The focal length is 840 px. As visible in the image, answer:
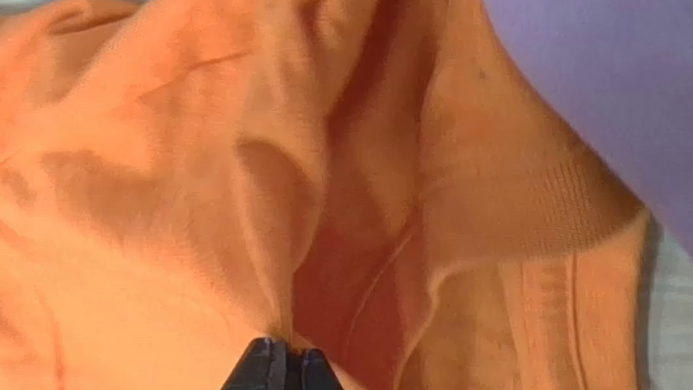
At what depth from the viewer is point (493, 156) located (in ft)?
0.545

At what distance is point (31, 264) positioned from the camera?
9.84 inches

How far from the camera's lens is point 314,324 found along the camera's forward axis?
17.5cm

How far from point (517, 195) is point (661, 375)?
0.065 meters

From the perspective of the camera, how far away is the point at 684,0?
0.316 feet

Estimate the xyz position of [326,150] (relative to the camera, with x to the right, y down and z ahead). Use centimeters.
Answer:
(-0.4, -0.8, 16.4)

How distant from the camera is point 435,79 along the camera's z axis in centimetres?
17.3

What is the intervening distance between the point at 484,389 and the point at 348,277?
5.3 centimetres

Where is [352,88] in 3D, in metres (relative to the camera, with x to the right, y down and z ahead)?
(0.001, -0.021, 0.172)

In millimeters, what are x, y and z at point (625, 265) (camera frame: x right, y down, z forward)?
(60, 16, 184)

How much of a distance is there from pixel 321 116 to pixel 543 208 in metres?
0.047

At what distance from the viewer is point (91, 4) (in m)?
0.209

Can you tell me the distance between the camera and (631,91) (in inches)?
4.33

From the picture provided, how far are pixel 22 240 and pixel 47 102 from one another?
0.165ft

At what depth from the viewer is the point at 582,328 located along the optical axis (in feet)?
0.632

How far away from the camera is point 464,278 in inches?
7.62

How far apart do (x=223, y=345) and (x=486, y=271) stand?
7.8cm

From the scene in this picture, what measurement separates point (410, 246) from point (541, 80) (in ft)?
0.216
